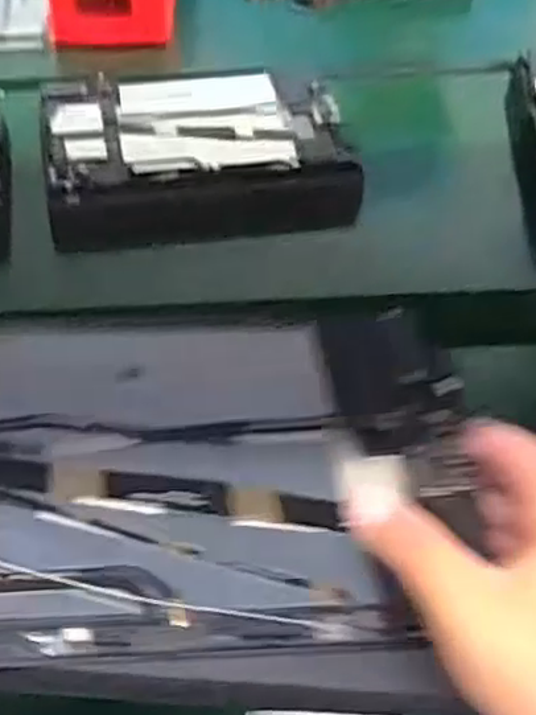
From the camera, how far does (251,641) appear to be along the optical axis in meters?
0.27

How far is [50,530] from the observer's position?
0.28 meters

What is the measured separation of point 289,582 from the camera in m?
0.28

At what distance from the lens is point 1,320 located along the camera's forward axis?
0.34 meters

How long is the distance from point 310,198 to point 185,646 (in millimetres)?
488

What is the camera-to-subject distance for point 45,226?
682mm

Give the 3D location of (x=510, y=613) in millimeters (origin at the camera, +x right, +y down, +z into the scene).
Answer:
(67, 73, 242)

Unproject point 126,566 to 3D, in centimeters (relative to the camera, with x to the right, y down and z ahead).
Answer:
(-4.8, 7.0, 27.8)

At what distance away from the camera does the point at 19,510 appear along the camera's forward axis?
28.6 cm

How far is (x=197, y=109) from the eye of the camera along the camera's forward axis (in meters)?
0.76

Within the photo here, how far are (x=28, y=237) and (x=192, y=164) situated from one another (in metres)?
0.14

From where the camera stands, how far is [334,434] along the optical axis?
331 millimetres

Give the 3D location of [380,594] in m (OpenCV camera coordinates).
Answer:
(0.037, 0.079, 0.281)

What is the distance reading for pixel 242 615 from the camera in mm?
272
